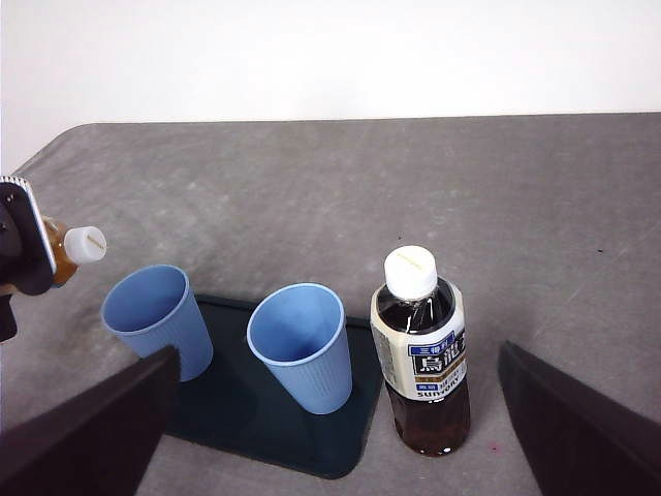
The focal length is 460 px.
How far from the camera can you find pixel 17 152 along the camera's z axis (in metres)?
1.11

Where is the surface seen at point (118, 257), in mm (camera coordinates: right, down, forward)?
(-310, 16, 659)

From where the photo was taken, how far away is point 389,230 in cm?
59.7

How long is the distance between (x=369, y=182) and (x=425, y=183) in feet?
0.26

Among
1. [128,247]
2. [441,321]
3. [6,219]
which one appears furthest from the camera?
[128,247]

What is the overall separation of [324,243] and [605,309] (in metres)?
0.32

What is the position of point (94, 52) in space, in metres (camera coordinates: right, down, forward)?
(-0.451, -0.359, 0.865)

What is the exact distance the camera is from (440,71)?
2.348ft

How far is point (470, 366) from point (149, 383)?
0.39m

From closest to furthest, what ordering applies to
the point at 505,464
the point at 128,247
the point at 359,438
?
1. the point at 505,464
2. the point at 359,438
3. the point at 128,247

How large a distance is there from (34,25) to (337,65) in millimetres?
577

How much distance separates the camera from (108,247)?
0.68 metres

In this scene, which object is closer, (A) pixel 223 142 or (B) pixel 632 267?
(B) pixel 632 267

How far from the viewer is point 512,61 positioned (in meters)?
0.68

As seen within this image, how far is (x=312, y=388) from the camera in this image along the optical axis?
1.280 feet

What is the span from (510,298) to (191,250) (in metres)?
0.41

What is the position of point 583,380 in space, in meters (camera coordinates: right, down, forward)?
(0.217, 0.120, 0.417)

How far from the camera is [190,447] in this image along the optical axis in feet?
1.44

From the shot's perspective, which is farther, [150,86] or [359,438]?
[150,86]

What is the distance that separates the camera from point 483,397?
1.389ft

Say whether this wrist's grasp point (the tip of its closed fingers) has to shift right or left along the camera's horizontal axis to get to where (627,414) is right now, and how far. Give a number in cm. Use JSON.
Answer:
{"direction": "right", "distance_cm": 5.1}

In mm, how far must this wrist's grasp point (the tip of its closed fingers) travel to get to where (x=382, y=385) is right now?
344

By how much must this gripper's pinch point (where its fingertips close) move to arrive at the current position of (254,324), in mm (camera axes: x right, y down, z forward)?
(-72, 37, 272)

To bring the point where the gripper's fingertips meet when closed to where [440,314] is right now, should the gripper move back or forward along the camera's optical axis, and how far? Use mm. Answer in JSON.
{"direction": "forward", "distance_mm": 162}

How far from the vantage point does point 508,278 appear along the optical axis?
0.51 m

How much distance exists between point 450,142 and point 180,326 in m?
0.48

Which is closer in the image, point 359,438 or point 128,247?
point 359,438
